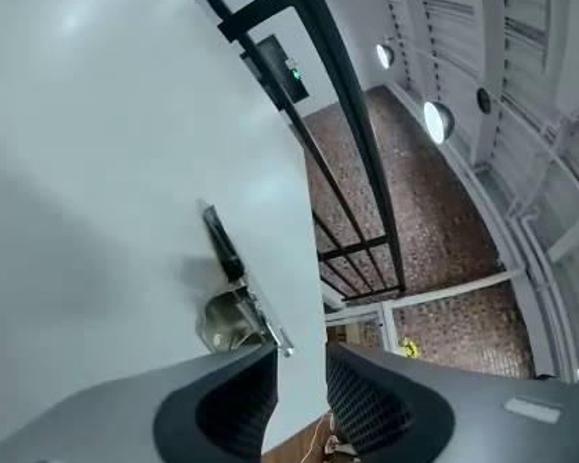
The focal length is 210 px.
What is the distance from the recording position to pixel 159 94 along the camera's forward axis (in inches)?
6.75

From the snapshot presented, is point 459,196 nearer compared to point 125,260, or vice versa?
point 125,260

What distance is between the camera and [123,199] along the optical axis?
0.397 ft

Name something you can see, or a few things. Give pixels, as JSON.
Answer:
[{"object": "clip", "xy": [231, 289]}]

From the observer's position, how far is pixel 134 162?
135mm

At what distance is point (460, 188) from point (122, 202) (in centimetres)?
379.4

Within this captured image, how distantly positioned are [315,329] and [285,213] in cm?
19.8

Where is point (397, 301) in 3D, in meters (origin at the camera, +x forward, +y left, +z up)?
(2.313, -1.333, -0.871)

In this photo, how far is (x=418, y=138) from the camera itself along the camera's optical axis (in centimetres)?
349.8

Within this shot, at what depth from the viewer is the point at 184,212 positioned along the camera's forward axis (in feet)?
0.548

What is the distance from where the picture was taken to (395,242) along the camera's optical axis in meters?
1.361

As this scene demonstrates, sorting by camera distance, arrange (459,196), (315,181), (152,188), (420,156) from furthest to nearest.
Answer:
1. (315,181)
2. (420,156)
3. (459,196)
4. (152,188)

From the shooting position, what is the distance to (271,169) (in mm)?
352

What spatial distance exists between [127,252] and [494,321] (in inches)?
122.57

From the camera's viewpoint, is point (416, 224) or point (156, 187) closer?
point (156, 187)

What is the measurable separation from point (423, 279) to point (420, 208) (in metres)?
1.143

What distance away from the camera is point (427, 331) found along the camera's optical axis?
6.803 ft

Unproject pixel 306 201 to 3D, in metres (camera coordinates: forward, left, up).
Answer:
(0.473, -0.037, 0.070)
